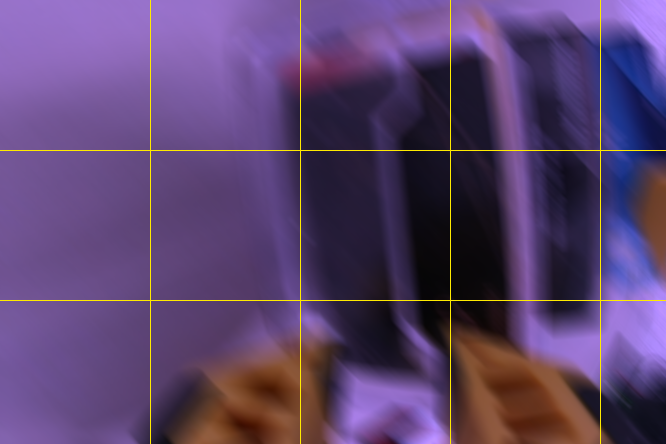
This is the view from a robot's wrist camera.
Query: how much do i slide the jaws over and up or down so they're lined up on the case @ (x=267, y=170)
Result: left 3.2 cm and up 3.7 cm
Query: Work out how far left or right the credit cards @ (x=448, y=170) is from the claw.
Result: right 1.2 cm
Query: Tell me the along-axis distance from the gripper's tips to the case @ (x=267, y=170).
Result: approx. 3.4 cm
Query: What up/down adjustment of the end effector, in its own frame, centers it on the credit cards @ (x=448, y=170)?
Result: up 4.8 cm
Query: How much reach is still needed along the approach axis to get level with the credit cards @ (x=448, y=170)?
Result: approx. 1.1 cm
